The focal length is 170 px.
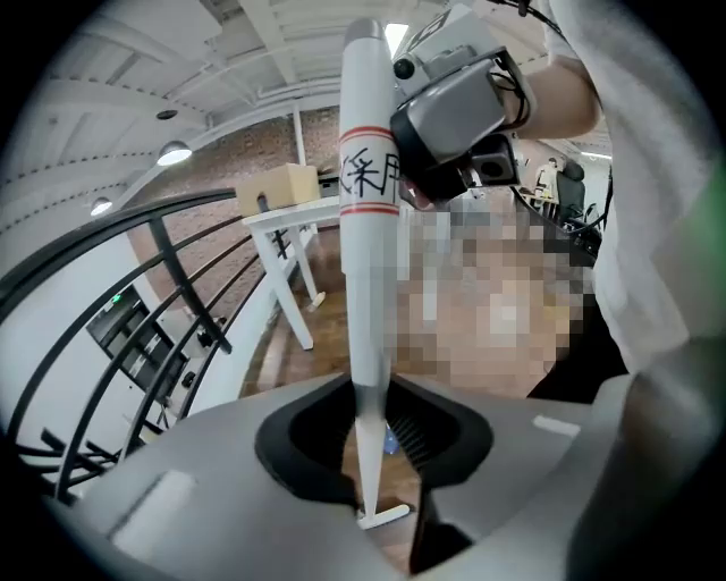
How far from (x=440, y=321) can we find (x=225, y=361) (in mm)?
1330

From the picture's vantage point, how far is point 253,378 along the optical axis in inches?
31.71

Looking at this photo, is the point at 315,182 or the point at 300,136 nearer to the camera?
the point at 315,182

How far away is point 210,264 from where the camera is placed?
0.78 m

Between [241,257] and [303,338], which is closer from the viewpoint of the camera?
[303,338]

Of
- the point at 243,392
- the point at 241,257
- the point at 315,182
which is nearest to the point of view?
the point at 315,182

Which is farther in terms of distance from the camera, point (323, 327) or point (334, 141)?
point (334, 141)

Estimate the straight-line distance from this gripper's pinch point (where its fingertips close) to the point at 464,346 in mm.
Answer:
963

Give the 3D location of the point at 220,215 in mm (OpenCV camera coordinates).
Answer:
(-2979, -1504, 2723)

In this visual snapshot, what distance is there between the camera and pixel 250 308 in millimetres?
1154

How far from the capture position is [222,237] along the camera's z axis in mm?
2980

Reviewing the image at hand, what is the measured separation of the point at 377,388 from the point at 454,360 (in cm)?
90.3

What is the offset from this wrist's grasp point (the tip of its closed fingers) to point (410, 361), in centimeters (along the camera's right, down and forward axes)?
(22.0, 32.8, 72.9)

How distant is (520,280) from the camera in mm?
1285

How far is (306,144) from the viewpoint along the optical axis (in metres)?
2.46

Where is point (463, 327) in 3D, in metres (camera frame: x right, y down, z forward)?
(0.607, 0.244, 0.975)

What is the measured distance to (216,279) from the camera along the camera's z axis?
11.482 ft

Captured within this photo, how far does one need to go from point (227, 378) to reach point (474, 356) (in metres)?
1.33

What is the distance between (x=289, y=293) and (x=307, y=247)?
2.04m

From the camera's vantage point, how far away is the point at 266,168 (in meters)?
2.55

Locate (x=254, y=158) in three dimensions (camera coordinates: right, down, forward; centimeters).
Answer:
(-208.3, -243.4, 240.2)

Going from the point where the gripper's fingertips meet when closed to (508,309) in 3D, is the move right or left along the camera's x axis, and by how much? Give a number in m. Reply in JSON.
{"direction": "right", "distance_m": 1.026}

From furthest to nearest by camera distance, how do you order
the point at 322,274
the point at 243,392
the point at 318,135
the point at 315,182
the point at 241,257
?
the point at 241,257 → the point at 318,135 → the point at 322,274 → the point at 243,392 → the point at 315,182

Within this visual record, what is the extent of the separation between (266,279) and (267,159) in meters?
2.66

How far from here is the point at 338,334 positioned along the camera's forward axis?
1052 millimetres

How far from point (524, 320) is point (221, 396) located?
1865mm

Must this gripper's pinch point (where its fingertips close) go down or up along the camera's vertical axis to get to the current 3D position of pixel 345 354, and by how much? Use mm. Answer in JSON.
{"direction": "down", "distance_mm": 317}
